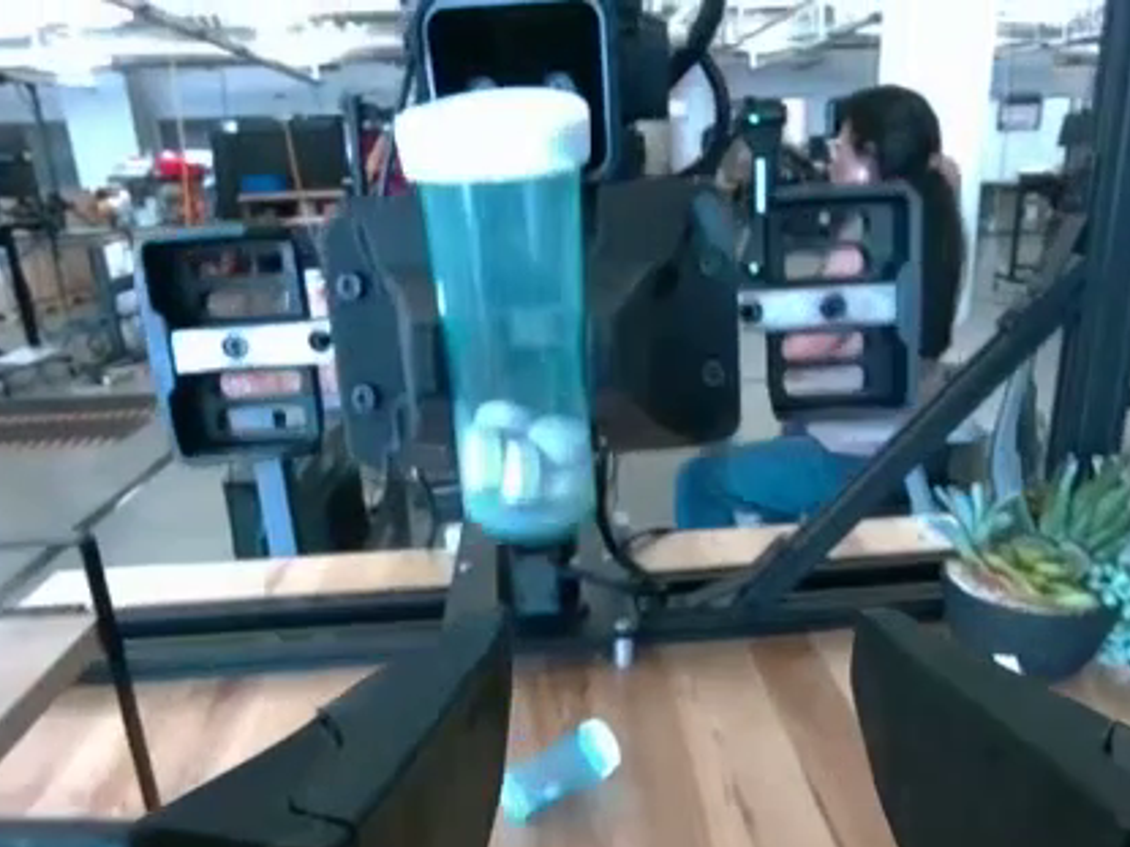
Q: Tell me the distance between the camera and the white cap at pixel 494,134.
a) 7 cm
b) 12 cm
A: b
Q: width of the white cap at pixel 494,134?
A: 1 cm
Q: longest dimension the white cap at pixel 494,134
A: 3 cm
